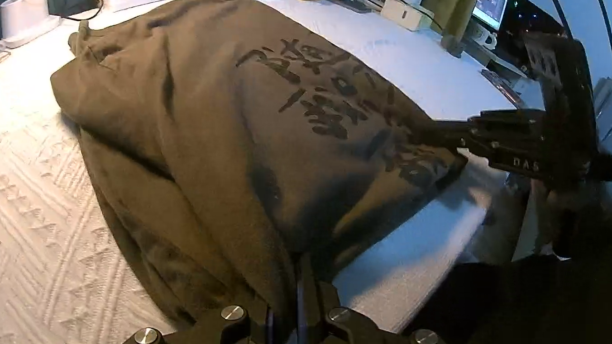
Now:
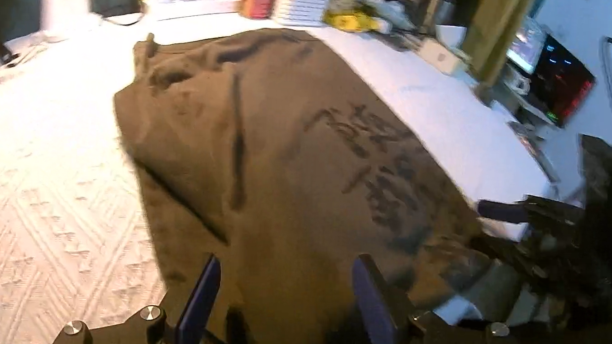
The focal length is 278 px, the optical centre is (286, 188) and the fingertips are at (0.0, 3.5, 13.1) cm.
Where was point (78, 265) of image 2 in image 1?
[45, 240]
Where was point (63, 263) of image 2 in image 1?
[30, 241]
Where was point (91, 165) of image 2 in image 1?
[54, 143]
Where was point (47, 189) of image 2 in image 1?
[14, 173]
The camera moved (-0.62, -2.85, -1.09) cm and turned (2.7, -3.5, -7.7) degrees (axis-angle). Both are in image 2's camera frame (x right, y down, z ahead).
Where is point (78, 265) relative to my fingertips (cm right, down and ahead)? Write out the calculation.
Match in image 1: (45, 240)
Lens distortion: too large to triangulate
Estimated depth ≈ 12.2 cm
Right of the camera ≈ -11.9 cm
Down from the camera ≈ 4.4 cm
Offset = (right, down, depth) − fingertips = (-11.9, 4.4, 12.2) − (0.0, 3.5, 13.1) = (-11.9, 0.9, -0.9) cm
Between the fingers? no
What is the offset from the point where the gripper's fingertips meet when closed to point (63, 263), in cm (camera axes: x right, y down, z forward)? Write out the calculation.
Match in image 1: (30, 241)
Lens distortion: too large to triangulate
Estimated depth ≈ 11.9 cm
Right of the camera ≈ -13.0 cm
Down from the camera ≈ 4.3 cm
Offset = (right, down, depth) − fingertips = (-13.0, 4.3, 11.9) − (0.0, 3.5, 13.1) = (-13.0, 0.8, -1.2) cm
Between the fingers? no
